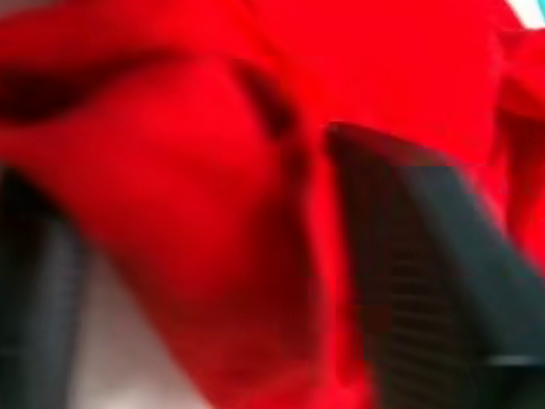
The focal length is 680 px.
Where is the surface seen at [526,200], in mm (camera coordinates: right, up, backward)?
(76, 2, -219)

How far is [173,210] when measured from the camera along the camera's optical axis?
0.246ft

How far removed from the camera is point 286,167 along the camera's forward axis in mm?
88

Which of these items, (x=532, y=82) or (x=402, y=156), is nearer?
(x=402, y=156)

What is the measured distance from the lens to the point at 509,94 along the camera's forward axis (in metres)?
0.220

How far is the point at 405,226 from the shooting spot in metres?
0.074

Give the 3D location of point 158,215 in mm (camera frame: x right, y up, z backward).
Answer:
(-13, -1, -74)

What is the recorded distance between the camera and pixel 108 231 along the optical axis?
0.237 feet

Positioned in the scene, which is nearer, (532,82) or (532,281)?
(532,281)

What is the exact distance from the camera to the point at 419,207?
0.072 meters

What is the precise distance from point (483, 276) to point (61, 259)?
40 mm

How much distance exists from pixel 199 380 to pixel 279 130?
3.7cm

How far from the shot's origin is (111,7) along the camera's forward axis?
80mm

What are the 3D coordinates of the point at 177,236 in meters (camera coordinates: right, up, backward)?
(-0.011, -0.004, -0.076)

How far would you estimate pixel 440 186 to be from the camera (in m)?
0.075

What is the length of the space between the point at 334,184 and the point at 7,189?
4.1 cm

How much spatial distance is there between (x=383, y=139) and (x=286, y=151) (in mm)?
12

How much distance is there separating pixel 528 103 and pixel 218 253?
17.1 centimetres

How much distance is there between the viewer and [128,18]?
8.1 cm
